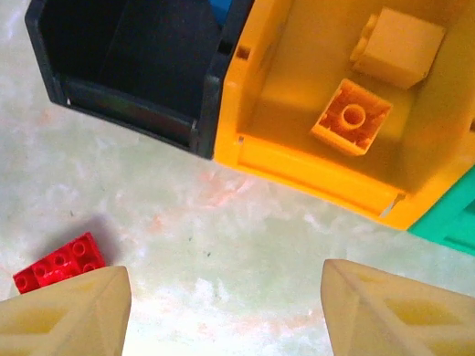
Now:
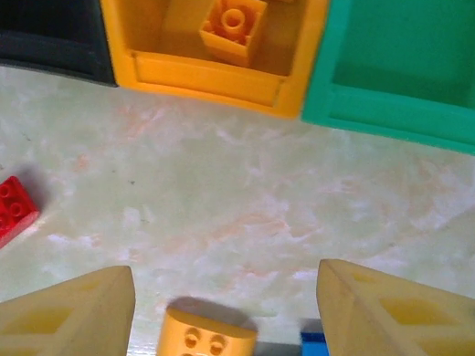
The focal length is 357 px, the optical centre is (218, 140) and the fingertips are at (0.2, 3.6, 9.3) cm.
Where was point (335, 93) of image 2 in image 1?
[461, 220]
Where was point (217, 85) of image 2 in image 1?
[325, 184]
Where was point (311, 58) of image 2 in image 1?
[446, 188]
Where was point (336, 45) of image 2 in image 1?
out of view
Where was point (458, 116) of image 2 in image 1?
out of view
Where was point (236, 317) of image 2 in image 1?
out of view
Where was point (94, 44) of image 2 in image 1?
[200, 121]
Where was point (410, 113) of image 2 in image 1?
out of view
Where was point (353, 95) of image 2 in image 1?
out of view
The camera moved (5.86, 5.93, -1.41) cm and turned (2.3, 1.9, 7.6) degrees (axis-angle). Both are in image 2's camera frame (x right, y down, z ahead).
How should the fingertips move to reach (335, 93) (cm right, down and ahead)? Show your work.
Same point in image 1: (461, 220)
Lens distortion: small
With the camera's turn undone = (461, 220) rotated by (-2.3, -1.9, -7.6) degrees = (455, 201)
Shift in x = 455 − 335 = 120 px
Pixels from centre = 455 − 218 = 237 px
Depth = (focal length × move right − pixels from centre × move ahead) / shift = (357 × 5.86 − 237 × (-1.41)) / 120 = (2092.02 − (-334.17)) / 120 = 2426.19 / 120 = 20.2 cm
Right of the camera = (x − centre x) × depth / focal length = (335 − 218) × 20.2 / 357 = 6.6 cm
Down from the camera = (y − centre y) × depth / focal length = (93 − 140) × 20.2 / 357 = -2.7 cm
From the fingertips = (right, down, depth) − fingertips = (6.6, -2.7, 20.2) − (0.2, 3.6, 9.3) = (6.4, -6.3, 10.9) cm
Between the fingers? no
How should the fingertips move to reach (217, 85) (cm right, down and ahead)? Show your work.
Same point in image 1: (325, 184)
Lens distortion: small
With the camera's turn undone = (325, 184) rotated by (-2.3, -1.9, -7.6) degrees = (319, 184)
Shift in x = 319 − 217 = 102 px
Pixels from centre = 319 − 218 = 101 px
Depth = (focal length × move right − pixels from centre × move ahead) / shift = (357 × 5.86 − 101 × (-1.41)) / 102 = (2092.02 − (-142.41)) / 102 = 2234.43 / 102 = 21.9 cm
Right of the camera = (x − centre x) × depth / focal length = (217 − 218) × 21.9 / 357 = -0.1 cm
Down from the camera = (y − centre y) × depth / focal length = (85 − 140) × 21.9 / 357 = -3.4 cm
From the fingertips = (right, down, depth) − fingertips = (-0.1, -3.4, 21.9) − (0.2, 3.6, 9.3) = (-0.3, -7.0, 12.6) cm
Between the fingers? no
